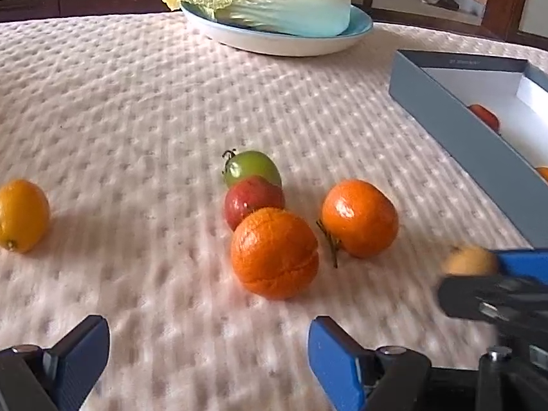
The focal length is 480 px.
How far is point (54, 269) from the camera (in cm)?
22.0
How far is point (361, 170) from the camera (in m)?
0.297
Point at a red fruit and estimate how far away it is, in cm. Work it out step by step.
Position in the image: (251, 195)
Edge pixels: (223, 211), (278, 187)
Span in the image = sqrt((278 - 223)^2 + (211 - 187)^2) = 60 px
True span ≈ 3.0 cm
Depth = focal length * true span / span in the image = 480 * 3.0 / 60 = 24.0 cm
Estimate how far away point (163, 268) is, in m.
0.226
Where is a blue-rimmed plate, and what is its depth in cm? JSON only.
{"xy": [273, 44], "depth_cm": 40.9}
